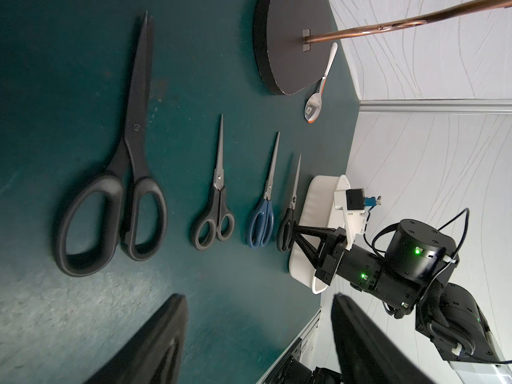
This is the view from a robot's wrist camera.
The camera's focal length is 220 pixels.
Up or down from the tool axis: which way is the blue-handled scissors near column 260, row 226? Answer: down
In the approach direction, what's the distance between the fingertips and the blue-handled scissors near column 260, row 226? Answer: around 20.1 cm
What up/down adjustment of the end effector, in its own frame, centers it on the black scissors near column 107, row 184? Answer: up: 2.3 cm
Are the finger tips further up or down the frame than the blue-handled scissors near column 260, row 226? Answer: down
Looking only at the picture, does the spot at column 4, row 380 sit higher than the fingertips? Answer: no
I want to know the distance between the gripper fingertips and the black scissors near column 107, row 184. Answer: around 12.7 cm
